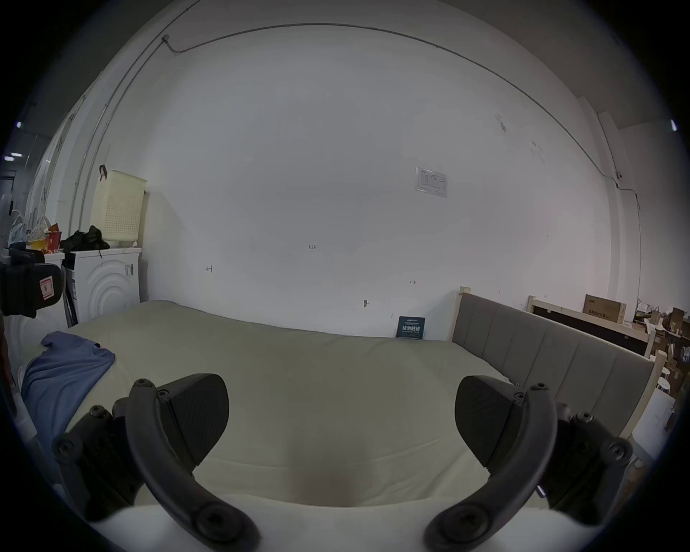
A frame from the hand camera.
Check whether the distance from the camera to the point at <487, 189> is below 90 cm. (Y/N) -> N.
How far off is the point at <192, 307> from whoever took this picture? Tell me briefly. -> Roughly 108.4 cm from the viewpoint.
At what distance from the camera does the point at <277, 298> appear? Answer in a sentence. -> I'd say 111.6 cm.
What's the camera depth reading for the point at <392, 198>? Answer in a sentence. -> It's 110.1 cm away.
Estimate depth: the point at <351, 287>. Answer in a sentence. -> That's 114.1 cm.
Depth estimate for the point at <453, 216>, please. Answer in a sentence. -> The camera is 113.6 cm from the point at <453, 216>.
From the camera's point of view, is the point at <294, 313> more than 65 cm away? (Y/N) -> Y.
